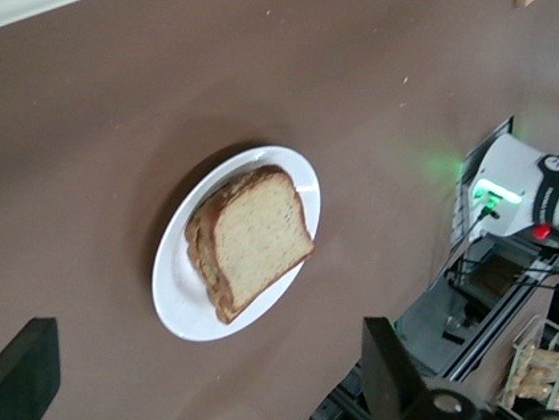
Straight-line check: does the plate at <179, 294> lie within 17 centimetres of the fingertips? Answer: nope
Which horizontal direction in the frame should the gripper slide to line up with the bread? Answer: right
